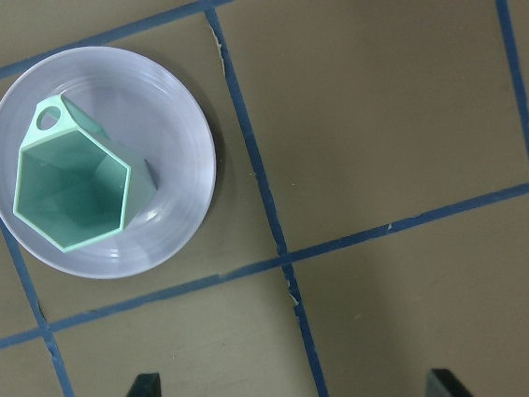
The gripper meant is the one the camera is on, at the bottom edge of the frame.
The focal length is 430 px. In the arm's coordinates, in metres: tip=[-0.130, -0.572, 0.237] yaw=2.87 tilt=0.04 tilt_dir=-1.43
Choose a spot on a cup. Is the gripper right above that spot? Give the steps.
Cup: at (72, 187)
Going straight down, the gripper lands at: (276, 266)
Offset right in the picture ≈ -0.172 m
Offset up in the picture ≈ 0.079 m
Picture right, in the arm's axes = (cos(yaw), sin(yaw)) = (cos(2.87), sin(2.87)) = (-0.963, 0.268)
Picture up, in the arm's axes = (-sin(yaw), cos(yaw)) = (-0.268, -0.963)
Move = offset right * picture right + offset up * picture up = -0.172 * (-0.963, 0.268) + 0.079 * (-0.268, -0.963) = (0.144, -0.122) m
Goal = tip + move = (-0.130, -0.572) + (0.144, -0.122) = (0.014, -0.694) m
Length of the move = sqrt(0.144^2 + (-0.122)^2) = 0.189 m
Lined up (within 0.02 m)? 0.189 >= 0.02, so no
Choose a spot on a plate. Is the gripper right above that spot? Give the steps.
Plate: at (175, 140)
Going straight down, the gripper lands at: (276, 266)
Offset right in the picture ≈ -0.089 m
Offset up in the picture ≈ 0.119 m
Picture right, in the arm's axes = (cos(yaw), sin(yaw)) = (cos(2.87), sin(2.87)) = (-0.963, 0.268)
Picture up, in the arm's axes = (-sin(yaw), cos(yaw)) = (-0.268, -0.963)
Move = offset right * picture right + offset up * picture up = -0.089 * (-0.963, 0.268) + 0.119 * (-0.268, -0.963) = (0.054, -0.138) m
Goal = tip + move = (-0.130, -0.572) + (0.054, -0.138) = (-0.076, -0.710) m
Length of the move = sqrt(0.054^2 + (-0.138)^2) = 0.148 m
Lined up (within 0.02 m)? 0.148 >= 0.02, so no
